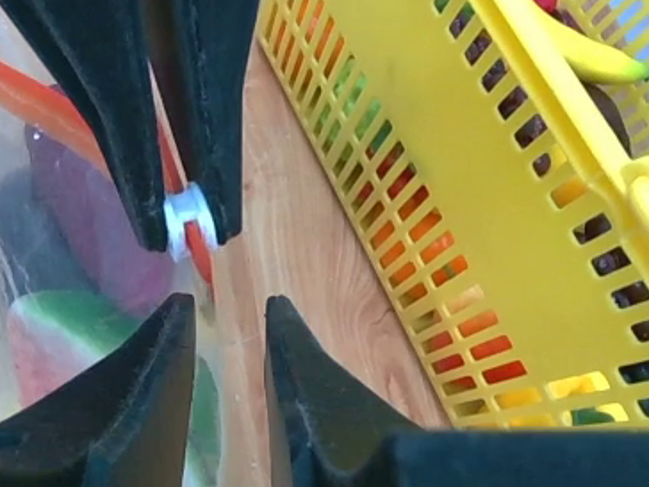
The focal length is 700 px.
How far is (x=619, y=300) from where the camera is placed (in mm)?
308

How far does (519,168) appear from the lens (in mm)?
324

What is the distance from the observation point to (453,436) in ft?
0.114

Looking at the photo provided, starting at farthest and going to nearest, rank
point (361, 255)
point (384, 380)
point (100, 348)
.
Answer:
point (361, 255)
point (384, 380)
point (100, 348)

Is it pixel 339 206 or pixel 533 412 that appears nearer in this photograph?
pixel 533 412

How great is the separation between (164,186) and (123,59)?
3.5 centimetres

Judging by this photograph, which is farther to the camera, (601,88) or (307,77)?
(601,88)

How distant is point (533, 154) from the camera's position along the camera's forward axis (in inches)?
12.31

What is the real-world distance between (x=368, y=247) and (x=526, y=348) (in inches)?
5.76

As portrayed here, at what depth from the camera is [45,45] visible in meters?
0.115

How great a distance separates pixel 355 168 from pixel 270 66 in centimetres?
12.8

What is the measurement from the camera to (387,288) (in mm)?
471

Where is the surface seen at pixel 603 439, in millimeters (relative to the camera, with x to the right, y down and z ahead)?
(13, 10, 35)

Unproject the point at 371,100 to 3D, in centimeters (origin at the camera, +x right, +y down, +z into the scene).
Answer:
(2.7, -8.5, 41.4)

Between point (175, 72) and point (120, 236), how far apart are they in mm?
79

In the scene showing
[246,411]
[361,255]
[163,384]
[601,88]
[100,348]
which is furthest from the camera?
[601,88]

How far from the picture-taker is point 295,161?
1.658ft

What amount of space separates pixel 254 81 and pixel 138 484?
1.520 ft

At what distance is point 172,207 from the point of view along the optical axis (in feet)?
0.451

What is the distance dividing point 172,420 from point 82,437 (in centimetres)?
4.3

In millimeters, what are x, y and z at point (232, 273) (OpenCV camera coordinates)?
(-60, 20, 451)

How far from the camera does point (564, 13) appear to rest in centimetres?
55.8

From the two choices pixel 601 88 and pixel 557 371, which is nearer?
pixel 557 371
